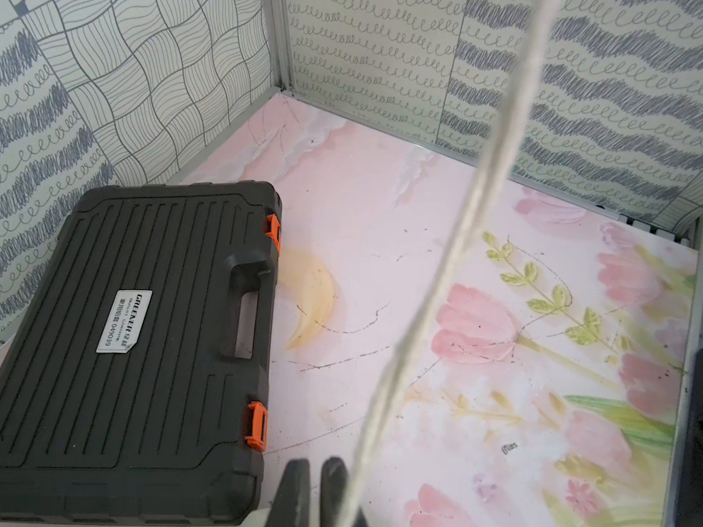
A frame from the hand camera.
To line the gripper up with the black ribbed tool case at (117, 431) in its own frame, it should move 180 mm left and 189 mm down.
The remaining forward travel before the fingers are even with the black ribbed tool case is 179 mm.
